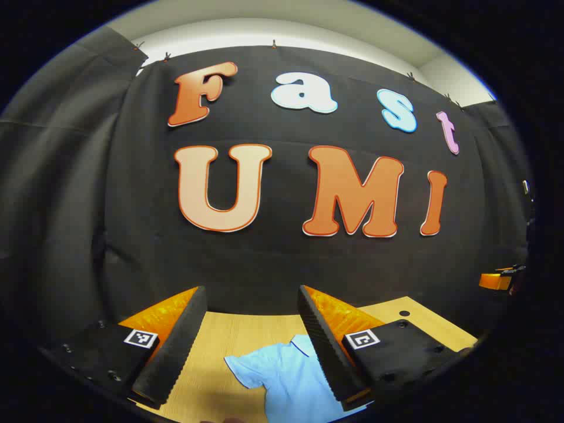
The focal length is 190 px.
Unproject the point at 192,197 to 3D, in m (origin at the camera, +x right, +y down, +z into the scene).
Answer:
(-0.294, -0.056, 0.568)

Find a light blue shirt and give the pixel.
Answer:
(288,375)

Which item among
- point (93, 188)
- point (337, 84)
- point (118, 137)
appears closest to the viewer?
point (93, 188)

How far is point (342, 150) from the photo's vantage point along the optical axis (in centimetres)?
58.7

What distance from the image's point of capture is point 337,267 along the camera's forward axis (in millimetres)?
630

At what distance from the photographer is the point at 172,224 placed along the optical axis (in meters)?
0.568

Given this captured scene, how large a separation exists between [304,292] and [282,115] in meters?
0.628

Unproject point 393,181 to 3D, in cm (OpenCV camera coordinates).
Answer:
(42.4, -12.6, 61.2)

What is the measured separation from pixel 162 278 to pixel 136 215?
29.1cm

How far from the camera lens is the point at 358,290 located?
0.659 m

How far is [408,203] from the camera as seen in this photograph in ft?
2.052

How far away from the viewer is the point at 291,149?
1.916ft

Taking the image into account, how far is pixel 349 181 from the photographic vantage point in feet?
1.949

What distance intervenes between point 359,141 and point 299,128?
221mm

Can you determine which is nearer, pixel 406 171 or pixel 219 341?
pixel 219 341

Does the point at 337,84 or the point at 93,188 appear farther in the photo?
the point at 337,84

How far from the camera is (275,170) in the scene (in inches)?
23.12

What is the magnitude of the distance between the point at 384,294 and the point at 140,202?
107.3cm
